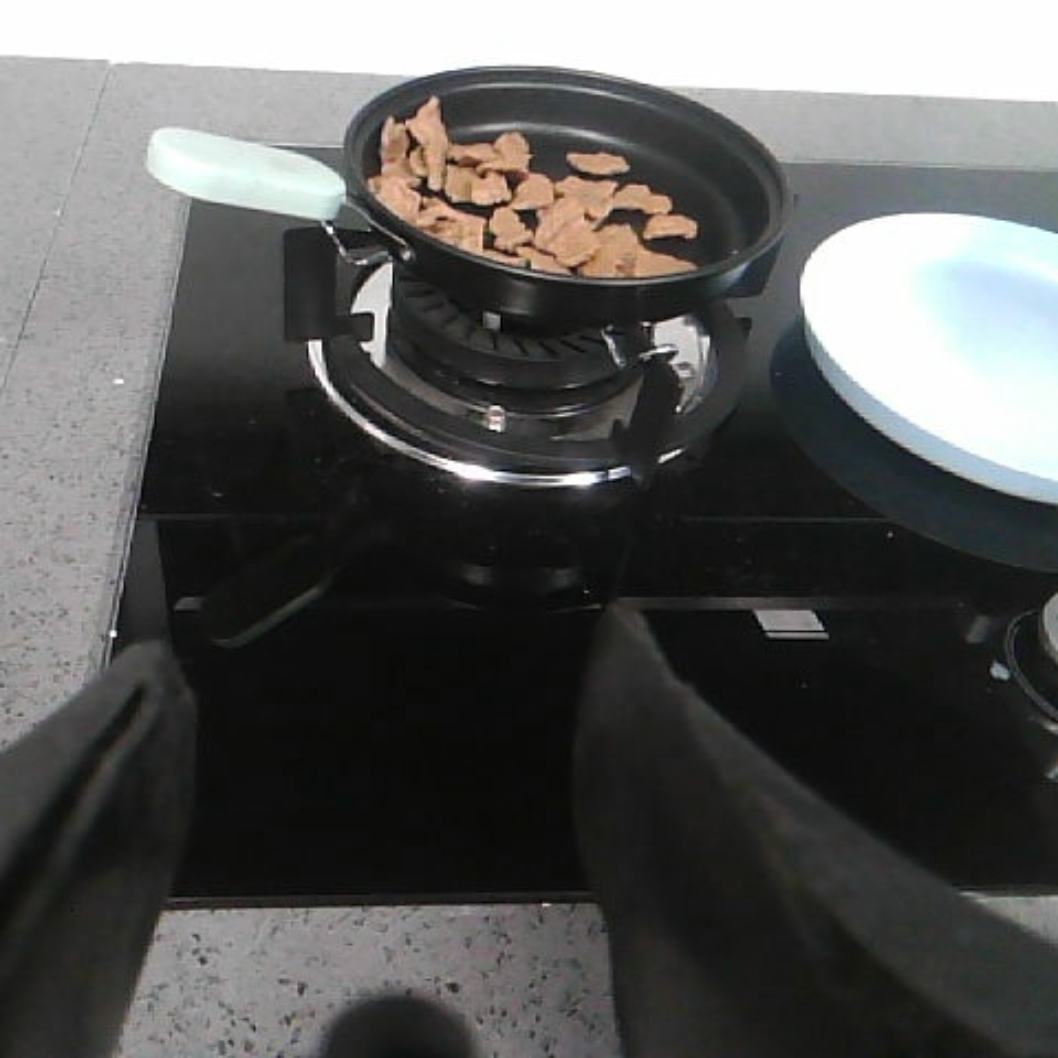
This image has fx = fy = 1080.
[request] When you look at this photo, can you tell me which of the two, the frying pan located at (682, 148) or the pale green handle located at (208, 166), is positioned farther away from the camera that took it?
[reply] frying pan
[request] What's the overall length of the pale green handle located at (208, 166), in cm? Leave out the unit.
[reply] 6.2
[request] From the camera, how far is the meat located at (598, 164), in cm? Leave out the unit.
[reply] 44.7
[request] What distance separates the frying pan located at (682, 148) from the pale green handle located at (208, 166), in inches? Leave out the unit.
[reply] 8.6
